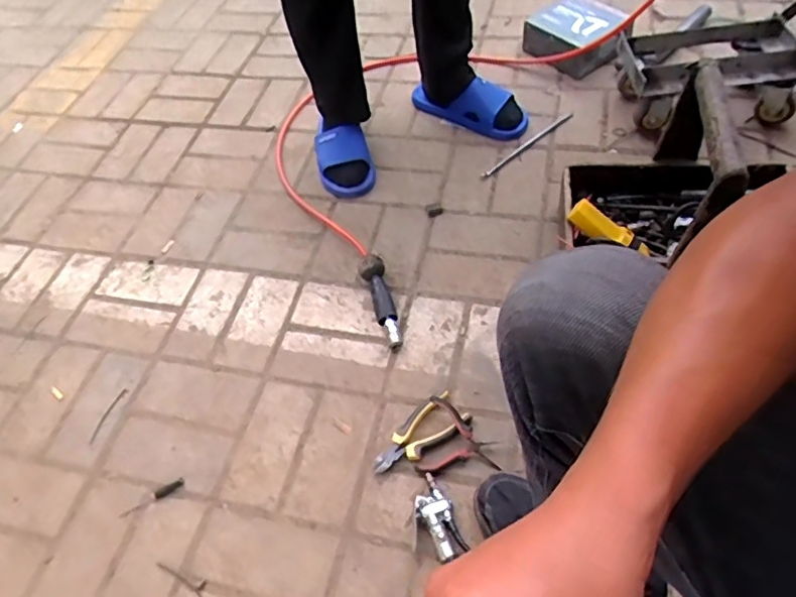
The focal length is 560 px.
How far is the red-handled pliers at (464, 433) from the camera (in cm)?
77.1
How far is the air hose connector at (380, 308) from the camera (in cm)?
91.9
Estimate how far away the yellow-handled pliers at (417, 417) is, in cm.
77.8
